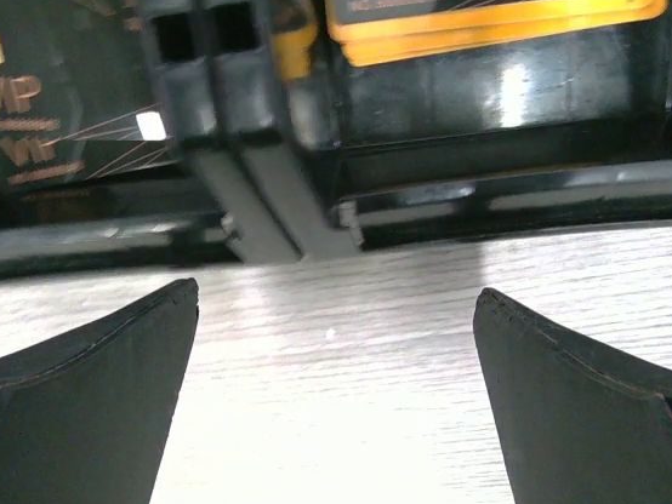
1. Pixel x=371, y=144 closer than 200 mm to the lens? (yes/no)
Yes
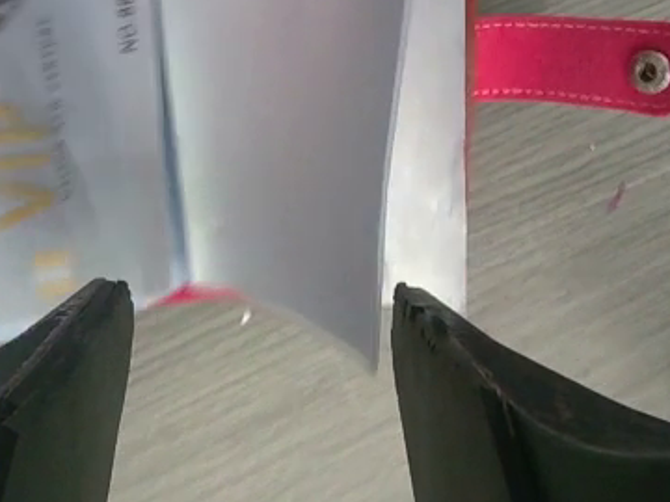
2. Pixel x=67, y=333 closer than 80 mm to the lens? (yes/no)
No
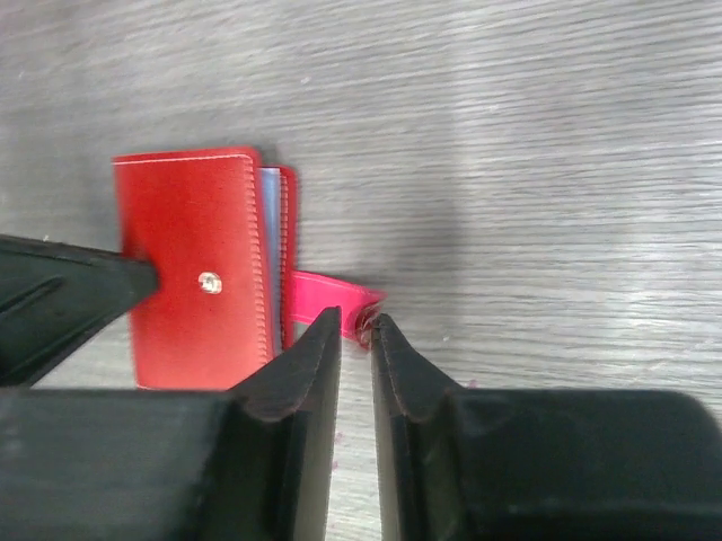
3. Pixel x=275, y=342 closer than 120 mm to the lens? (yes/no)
No
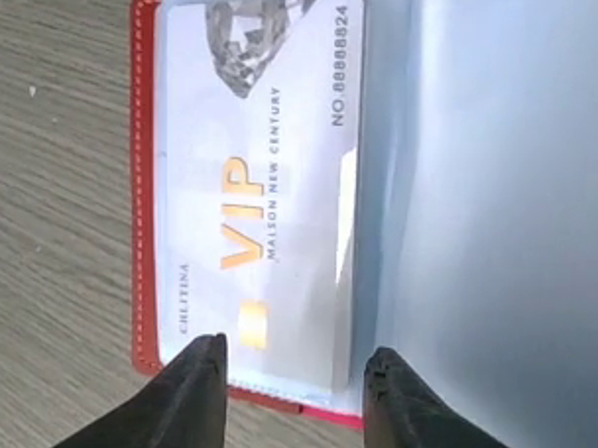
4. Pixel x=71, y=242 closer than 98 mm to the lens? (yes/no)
No
